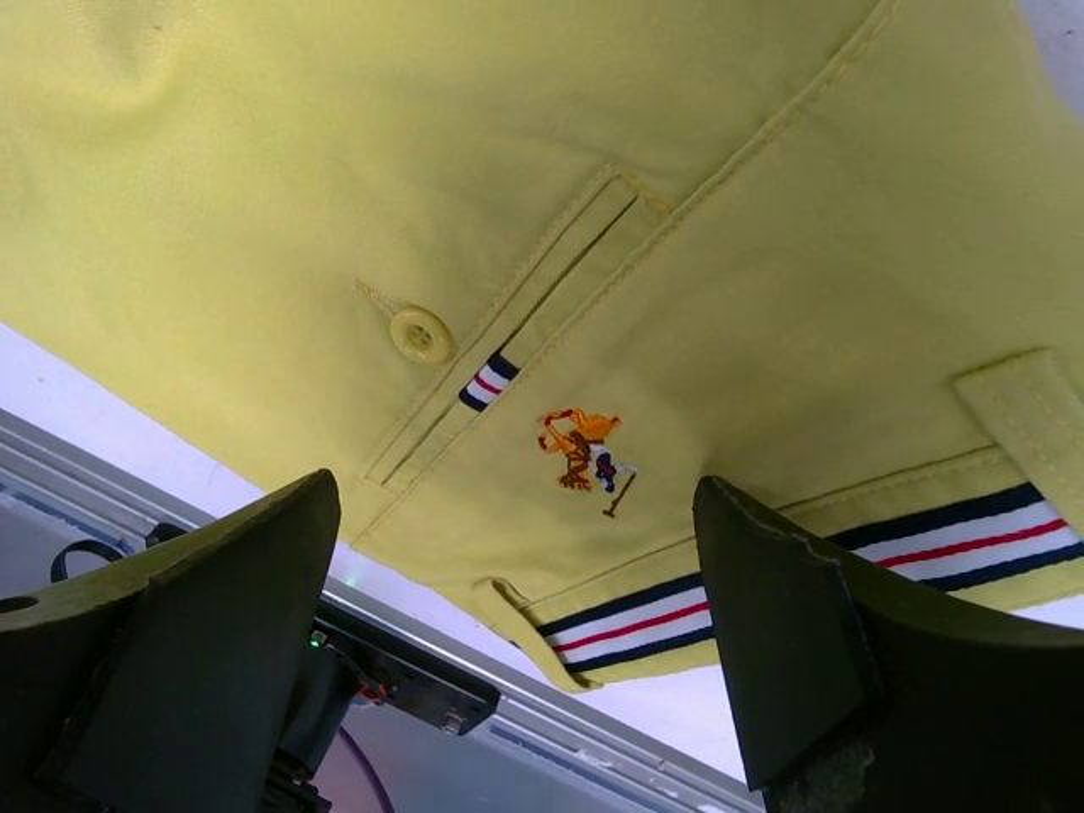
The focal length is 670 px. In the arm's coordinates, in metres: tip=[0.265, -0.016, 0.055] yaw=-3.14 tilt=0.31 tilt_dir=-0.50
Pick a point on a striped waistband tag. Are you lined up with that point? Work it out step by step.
Striped waistband tag: pixel (495, 376)
Going straight down, the gripper lands at: (533, 444)
Offset right in the picture ~ -0.010 m
Offset up in the picture ~ 0.018 m
Picture right, in the arm's axes = (cos(yaw), sin(yaw)) = (cos(-3.14), sin(-3.14)) = (-1.000, -0.002)
Picture up, in the arm's axes = (-sin(yaw), cos(yaw)) = (0.002, -1.000)
Move = offset right * picture right + offset up * picture up = -0.010 * (-1.000, -0.002) + 0.018 * (0.002, -1.000) = (0.010, -0.018) m
New position = tip + move = (0.265, -0.016) + (0.010, -0.018) = (0.275, -0.034) m
Length of the move = sqrt(0.010**2 + (-0.018)**2) = 0.021 m
Lined up (within 0.02 m)? 0.021 >= 0.02, so no
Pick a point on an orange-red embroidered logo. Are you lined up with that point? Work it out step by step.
Orange-red embroidered logo: pixel (581, 441)
Going straight down, the gripper lands at: (533, 444)
Offset right in the picture ~ 0.011 m
Offset up in the picture ~ 0.005 m
Picture right, in the arm's axes = (cos(yaw), sin(yaw)) = (cos(-3.14), sin(-3.14)) = (-1.000, -0.002)
Picture up, in the arm's axes = (-sin(yaw), cos(yaw)) = (0.002, -1.000)
Move = offset right * picture right + offset up * picture up = 0.011 * (-1.000, -0.002) + 0.005 * (0.002, -1.000) = (-0.011, -0.005) m
New position = tip + move = (0.265, -0.016) + (-0.011, -0.005) = (0.254, -0.021) m
Length of the move = sqrt((-0.011)**2 + (-0.005)**2) = 0.012 m
Lined up (within 0.02 m)? 0.012 < 0.02, so yes
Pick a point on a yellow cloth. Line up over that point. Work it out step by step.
Yellow cloth: pixel (739, 227)
Going straight down, the gripper lands at: (533, 444)
Offset right in the picture ~ 0.035 m
Offset up in the picture ~ 0.063 m
Picture right, in the arm's axes = (cos(yaw), sin(yaw)) = (cos(-3.14), sin(-3.14)) = (-1.000, -0.002)
Picture up, in the arm's axes = (-sin(yaw), cos(yaw)) = (0.002, -1.000)
Move = offset right * picture right + offset up * picture up = 0.035 * (-1.000, -0.002) + 0.063 * (0.002, -1.000) = (-0.035, -0.063) m
New position = tip + move = (0.265, -0.016) + (-0.035, -0.063) = (0.230, -0.079) m
Length of the move = sqrt((-0.035)**2 + (-0.063)**2) = 0.072 m
Already lined up (within 0.02 m)? 0.072 >= 0.02, so no
